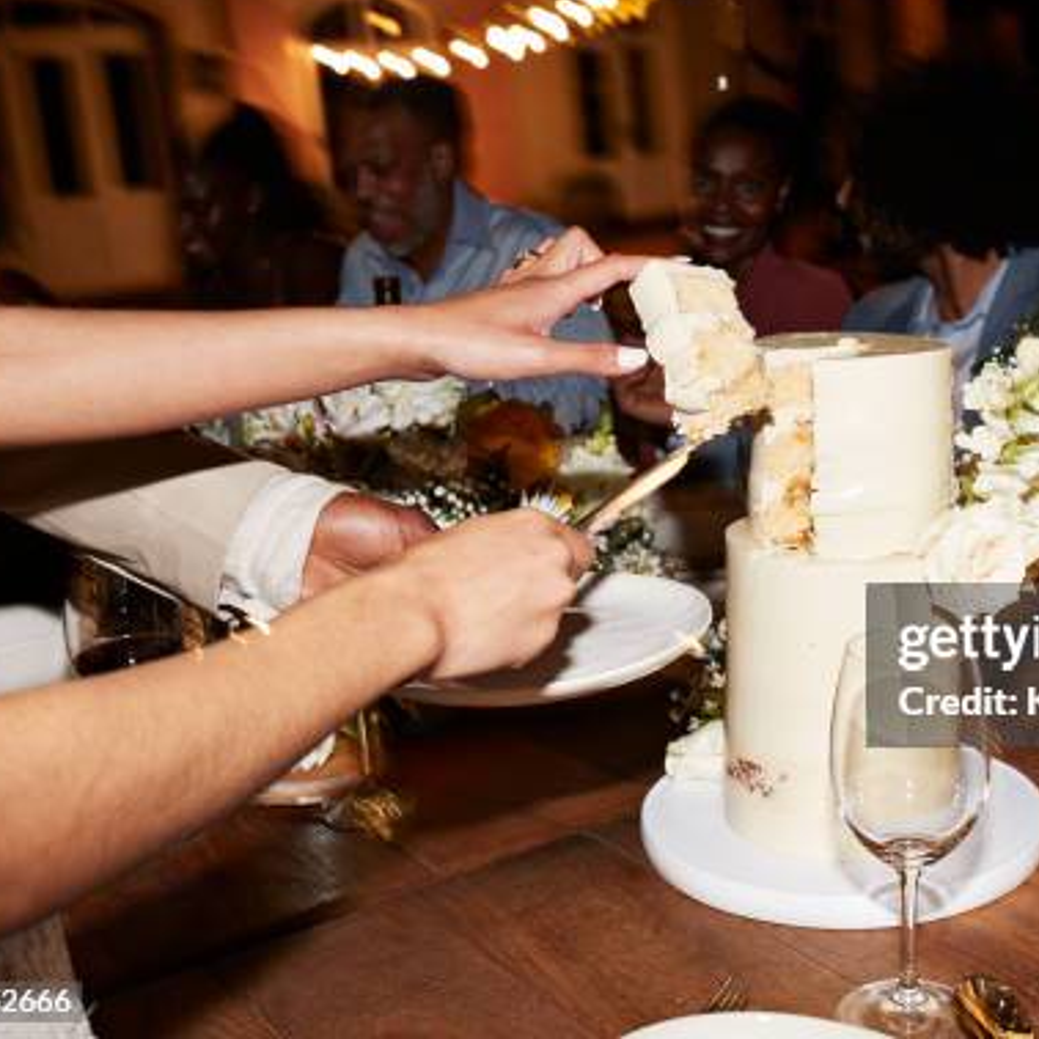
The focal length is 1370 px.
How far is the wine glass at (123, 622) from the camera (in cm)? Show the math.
Edge pixels: (86, 553), (86, 676)
True size ≈ 12.7 cm
Size in pixels = 676 − 553 = 123 px
Distance from the camera = focal length × true size / size in pixels = 1370 × 12.7 / 123 = 141.5 cm
